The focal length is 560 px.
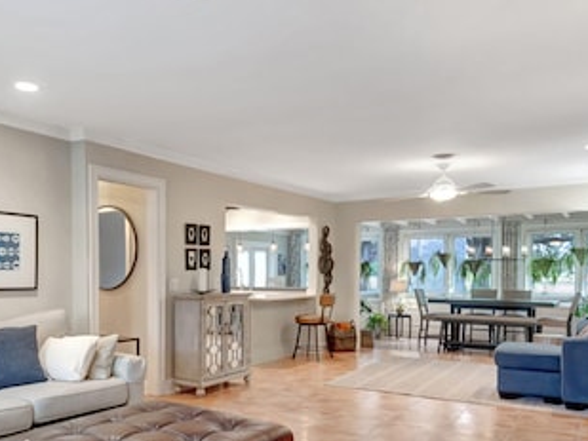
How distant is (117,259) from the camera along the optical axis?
593cm

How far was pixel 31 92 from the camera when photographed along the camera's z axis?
368 centimetres

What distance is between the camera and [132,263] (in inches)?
230

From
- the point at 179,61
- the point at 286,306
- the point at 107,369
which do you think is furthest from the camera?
the point at 286,306

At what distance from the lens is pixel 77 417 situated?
3380mm

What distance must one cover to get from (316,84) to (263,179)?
11.8ft

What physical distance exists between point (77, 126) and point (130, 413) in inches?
103

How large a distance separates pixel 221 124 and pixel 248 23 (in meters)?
1.90

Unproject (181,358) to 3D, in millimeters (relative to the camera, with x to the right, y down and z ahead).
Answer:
(-1146, 1402, 5488)

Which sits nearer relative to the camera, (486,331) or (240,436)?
(240,436)

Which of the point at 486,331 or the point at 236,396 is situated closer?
the point at 236,396

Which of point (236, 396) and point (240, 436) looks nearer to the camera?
point (240, 436)

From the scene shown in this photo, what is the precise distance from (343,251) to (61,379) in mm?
6031

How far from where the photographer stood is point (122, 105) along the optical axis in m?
4.00

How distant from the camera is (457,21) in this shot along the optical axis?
9.16 feet

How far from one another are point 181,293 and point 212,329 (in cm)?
49

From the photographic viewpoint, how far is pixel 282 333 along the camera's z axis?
7.96 m

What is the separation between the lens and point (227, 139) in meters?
5.10

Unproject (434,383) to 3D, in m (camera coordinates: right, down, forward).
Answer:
(1.53, 1.81, 6.19)

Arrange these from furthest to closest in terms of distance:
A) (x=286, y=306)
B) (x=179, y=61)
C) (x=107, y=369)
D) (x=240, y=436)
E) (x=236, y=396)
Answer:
(x=286, y=306) → (x=236, y=396) → (x=107, y=369) → (x=179, y=61) → (x=240, y=436)

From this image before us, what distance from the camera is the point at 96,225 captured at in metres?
4.68

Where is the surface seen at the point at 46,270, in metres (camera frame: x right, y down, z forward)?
(-2.04, 0.42, 4.42)

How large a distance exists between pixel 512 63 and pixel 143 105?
2385 millimetres
